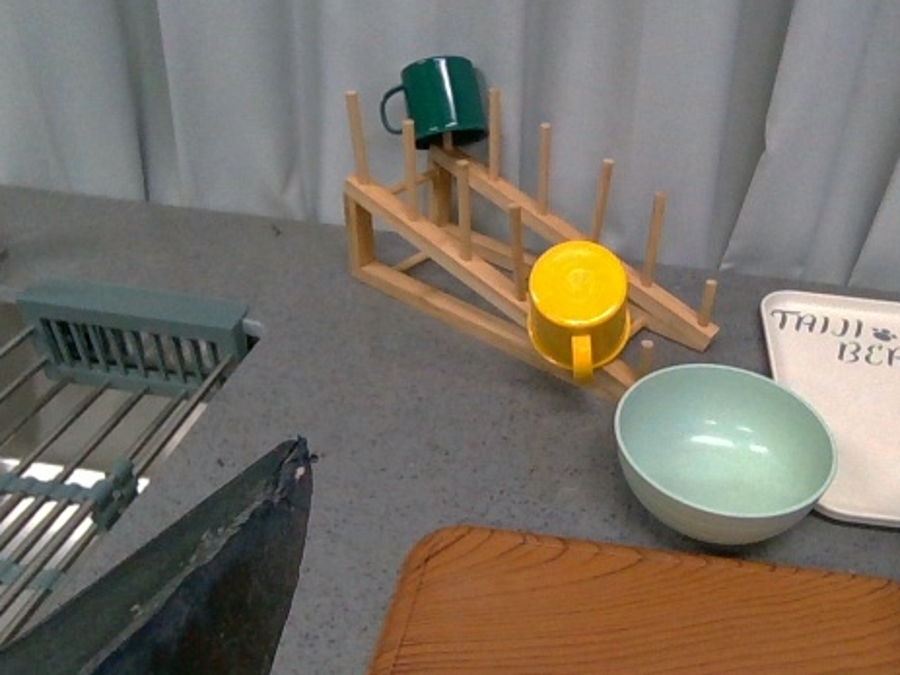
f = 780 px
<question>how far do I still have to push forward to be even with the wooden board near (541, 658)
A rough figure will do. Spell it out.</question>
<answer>Eighteen centimetres</answer>
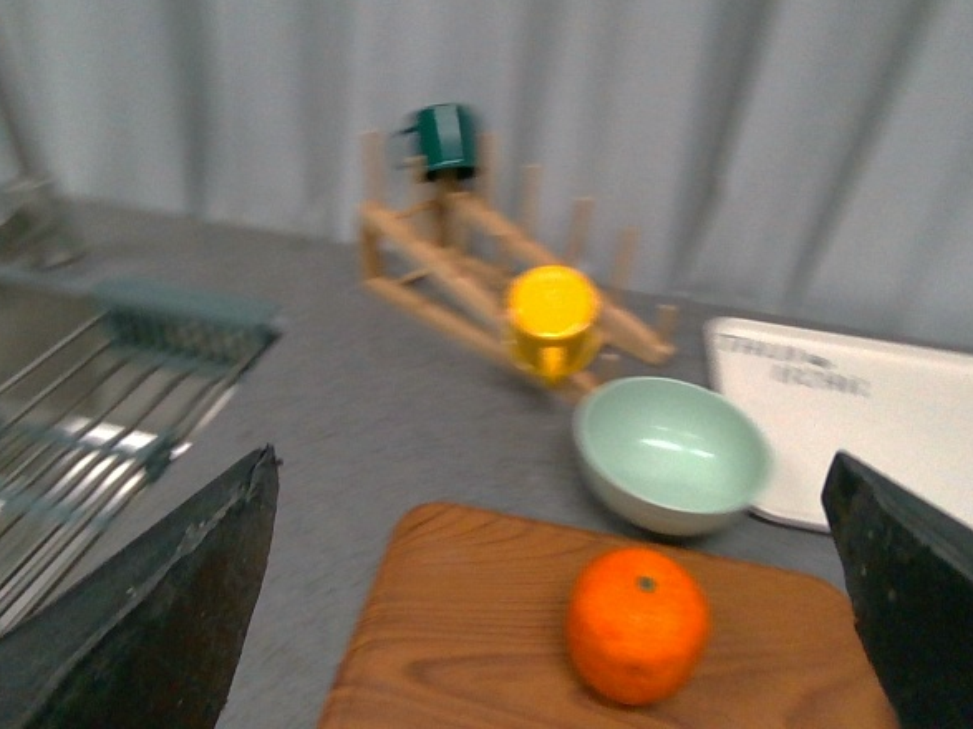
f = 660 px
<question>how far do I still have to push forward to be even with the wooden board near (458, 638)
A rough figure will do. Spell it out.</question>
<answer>Seventeen centimetres</answer>
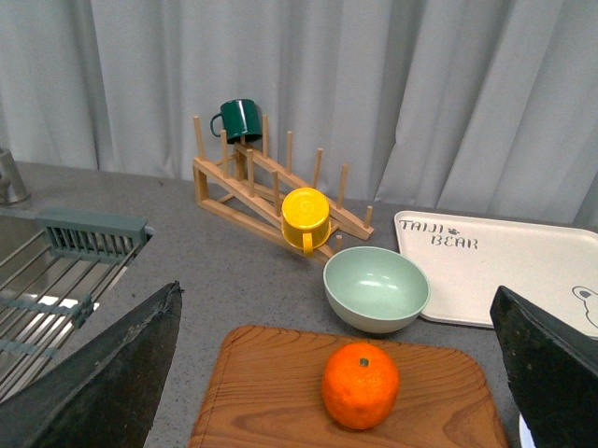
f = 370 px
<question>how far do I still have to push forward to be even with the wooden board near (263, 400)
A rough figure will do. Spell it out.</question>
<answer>Sixteen centimetres</answer>
